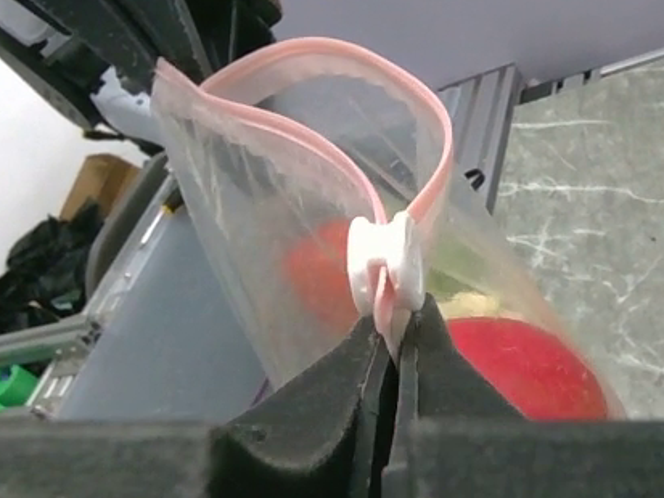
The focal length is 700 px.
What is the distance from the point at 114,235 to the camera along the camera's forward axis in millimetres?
1083

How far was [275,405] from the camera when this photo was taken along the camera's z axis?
0.089m

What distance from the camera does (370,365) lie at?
101 millimetres

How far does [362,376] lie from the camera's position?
0.319ft

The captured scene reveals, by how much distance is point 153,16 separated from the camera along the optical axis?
24.6 centimetres

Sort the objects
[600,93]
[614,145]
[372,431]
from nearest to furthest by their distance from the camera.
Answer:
[372,431]
[614,145]
[600,93]

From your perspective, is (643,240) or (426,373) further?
(643,240)

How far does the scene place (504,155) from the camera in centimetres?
63.9

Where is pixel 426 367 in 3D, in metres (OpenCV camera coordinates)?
(0.014, 0.017, 0.100)

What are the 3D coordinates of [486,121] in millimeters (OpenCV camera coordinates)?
(156, -129, 685)

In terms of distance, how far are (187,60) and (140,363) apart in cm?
58.1

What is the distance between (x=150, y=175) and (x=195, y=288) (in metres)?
0.402

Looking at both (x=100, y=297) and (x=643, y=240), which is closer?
(x=643, y=240)

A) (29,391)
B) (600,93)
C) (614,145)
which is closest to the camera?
(614,145)

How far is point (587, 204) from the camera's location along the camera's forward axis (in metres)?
0.530

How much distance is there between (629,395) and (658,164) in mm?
200

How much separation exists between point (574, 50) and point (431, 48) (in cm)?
15.3

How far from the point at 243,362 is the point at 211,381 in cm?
3.9

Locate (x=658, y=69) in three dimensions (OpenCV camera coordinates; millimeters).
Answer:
(292, -160, 583)

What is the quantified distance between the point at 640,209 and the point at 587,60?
0.840 ft

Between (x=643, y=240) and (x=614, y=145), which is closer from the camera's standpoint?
(x=643, y=240)

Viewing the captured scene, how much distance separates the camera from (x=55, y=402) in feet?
2.740

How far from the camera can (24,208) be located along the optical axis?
287.3cm
